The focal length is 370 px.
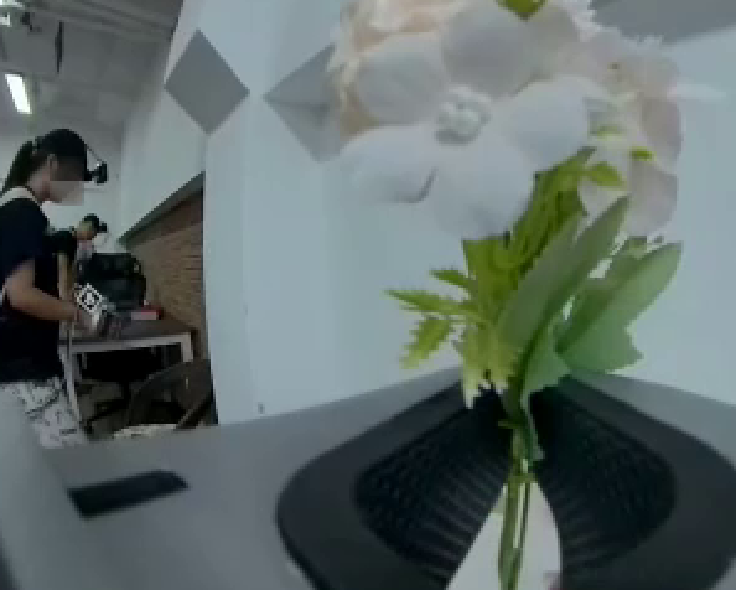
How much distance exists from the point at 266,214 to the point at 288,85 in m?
0.31

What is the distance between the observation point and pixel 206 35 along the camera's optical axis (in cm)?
80.3

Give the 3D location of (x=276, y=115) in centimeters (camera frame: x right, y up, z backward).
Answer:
(-25.5, 43.1, -91.9)

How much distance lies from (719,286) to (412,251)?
1.748ft

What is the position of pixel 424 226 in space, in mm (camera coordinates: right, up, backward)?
(102, 125, -699)

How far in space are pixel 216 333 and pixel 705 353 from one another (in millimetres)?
1152

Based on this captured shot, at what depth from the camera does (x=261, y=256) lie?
93.1cm

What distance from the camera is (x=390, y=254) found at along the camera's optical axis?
0.79 meters

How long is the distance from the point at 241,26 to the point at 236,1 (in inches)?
2.83

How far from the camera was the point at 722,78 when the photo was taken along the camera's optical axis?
255 mm

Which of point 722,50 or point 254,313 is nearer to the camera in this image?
point 722,50

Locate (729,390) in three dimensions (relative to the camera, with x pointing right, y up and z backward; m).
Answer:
(0.415, -0.155, -0.329)

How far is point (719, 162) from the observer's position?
287 mm

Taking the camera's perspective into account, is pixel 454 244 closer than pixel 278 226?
Yes

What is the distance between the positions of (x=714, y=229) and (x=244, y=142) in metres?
0.98

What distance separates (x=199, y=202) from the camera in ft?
6.61

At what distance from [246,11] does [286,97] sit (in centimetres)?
25.8

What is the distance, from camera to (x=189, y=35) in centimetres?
85.8

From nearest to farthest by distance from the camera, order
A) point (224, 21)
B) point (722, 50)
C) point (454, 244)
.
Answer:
point (722, 50)
point (454, 244)
point (224, 21)

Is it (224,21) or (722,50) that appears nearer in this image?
(722,50)

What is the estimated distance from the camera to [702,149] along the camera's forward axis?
300 millimetres

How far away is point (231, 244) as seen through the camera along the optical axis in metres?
0.98

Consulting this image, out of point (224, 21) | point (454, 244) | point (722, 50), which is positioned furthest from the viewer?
point (224, 21)
